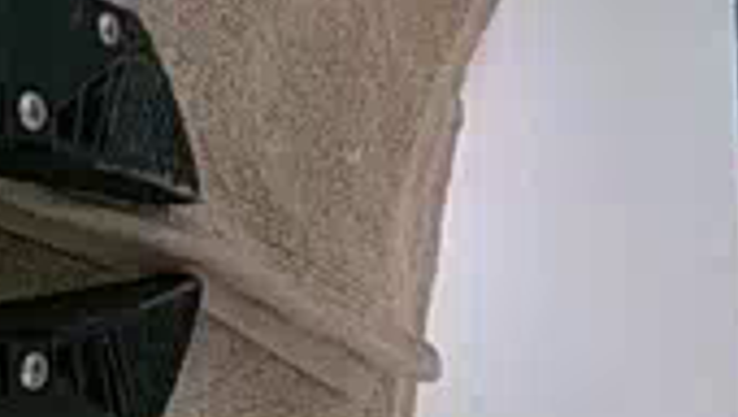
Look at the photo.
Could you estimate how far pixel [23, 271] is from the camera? The camera is 21.0cm from pixel [23, 271].
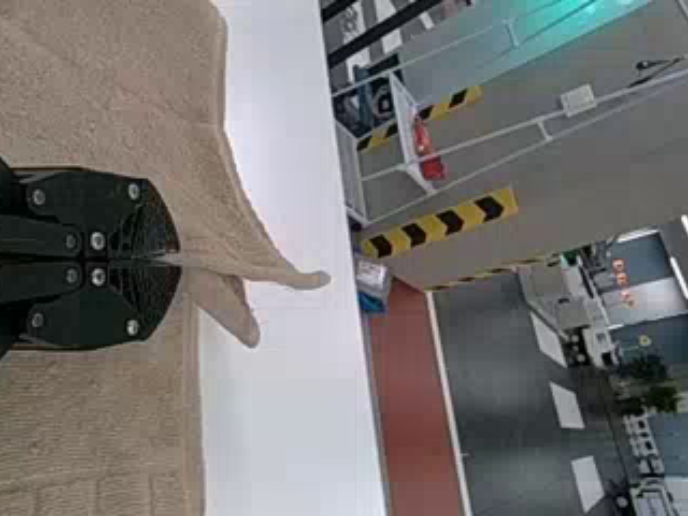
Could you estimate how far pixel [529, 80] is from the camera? The camera is 220.9cm from pixel [529, 80].
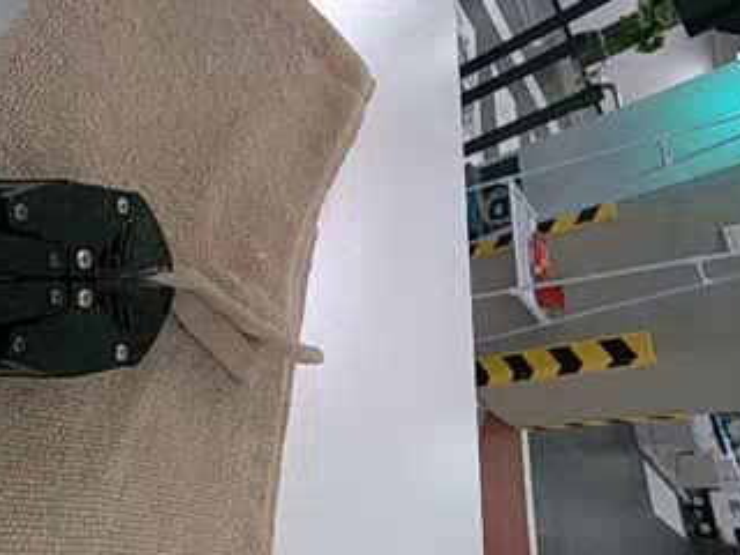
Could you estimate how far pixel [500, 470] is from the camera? The camera is 251.6cm from pixel [500, 470].
